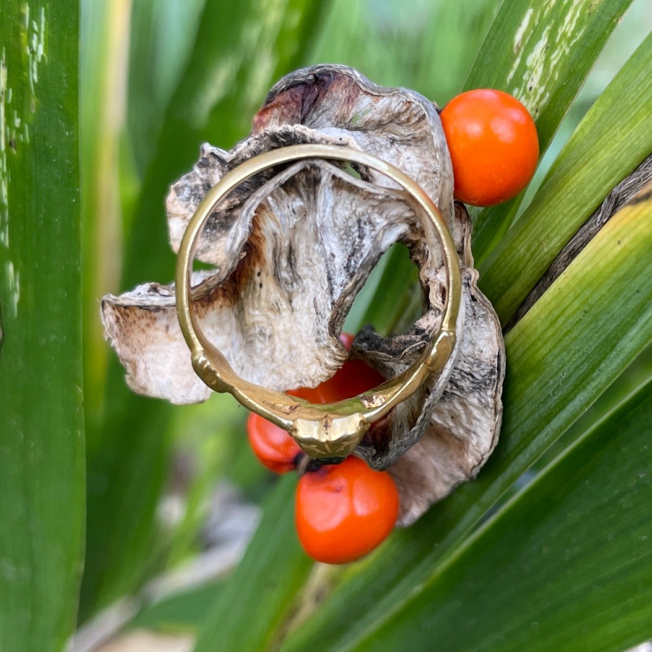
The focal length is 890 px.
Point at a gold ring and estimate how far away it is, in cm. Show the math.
Position in the image: (293, 410)
Endpoints: (312, 144), (327, 457)
Apparent size = sqrt((327 - 312)^2 + (457 - 144)^2) = 313 px
Real size: about 2.2 cm
Distance = focal length * real size / apparent size = 890 * 2.2 / 313 = 6.3 cm
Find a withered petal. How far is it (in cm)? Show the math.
Position in the image: (320, 277)
Endpoints: (245, 140), (451, 489)
Apparent size = sqrt((451 - 245)^2 + (489 - 140)^2) = 405 px
Real size: about 3.0 cm
Distance = focal length * real size / apparent size = 890 * 3.0 / 405 = 6.6 cm
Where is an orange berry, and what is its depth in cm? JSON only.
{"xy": [489, 146], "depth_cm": 6.4}
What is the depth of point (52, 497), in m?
0.09
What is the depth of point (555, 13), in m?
0.07
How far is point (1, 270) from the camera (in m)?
0.08
